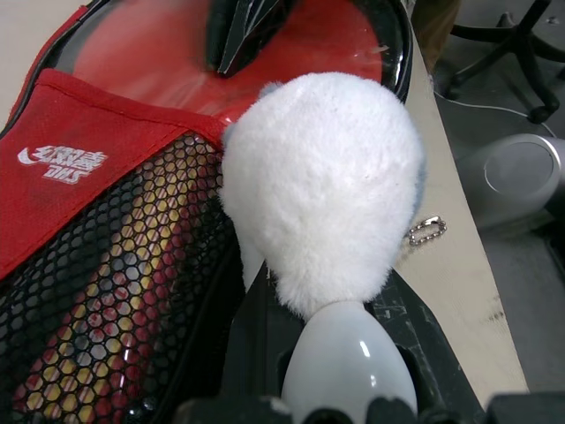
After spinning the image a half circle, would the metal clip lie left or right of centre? left
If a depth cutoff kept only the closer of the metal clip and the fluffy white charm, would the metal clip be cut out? yes
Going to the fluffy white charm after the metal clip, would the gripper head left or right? left
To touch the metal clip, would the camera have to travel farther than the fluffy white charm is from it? yes
